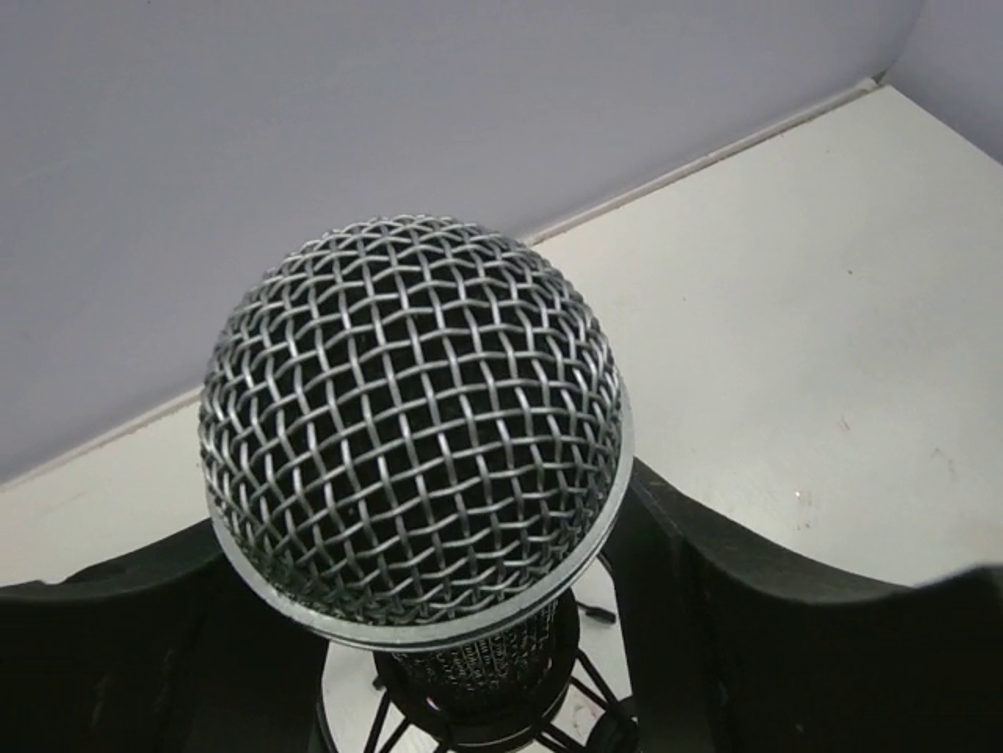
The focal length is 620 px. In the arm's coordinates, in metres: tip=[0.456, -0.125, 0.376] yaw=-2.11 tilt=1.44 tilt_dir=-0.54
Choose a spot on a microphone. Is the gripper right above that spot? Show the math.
Microphone: at (416, 438)
Going straight down, the gripper lands at: (479, 461)
Gap right in the image ~ -0.004 m
Gap up in the image ~ -0.030 m, after correcting for the viewing angle (in raw pixels, the point is above the landing spot)
Image right, in the arm's axes = (cos(yaw), sin(yaw)) = (cos(-2.11), sin(-2.11)) = (-0.513, -0.858)
Image up, in the arm's axes = (-sin(yaw), cos(yaw)) = (0.858, -0.513)
Move = gap right * image right + gap up * image up = -0.004 * (-0.513, -0.858) + (-0.030) * (0.858, -0.513) = (-0.024, 0.019) m
Target = tip + move = (0.456, -0.125) + (-0.024, 0.019) = (0.432, -0.106) m
Length of the move = sqrt((-0.024)**2 + 0.019**2) = 0.031 m
Lined up (within 0.02 m)? 0.031 >= 0.02, so no
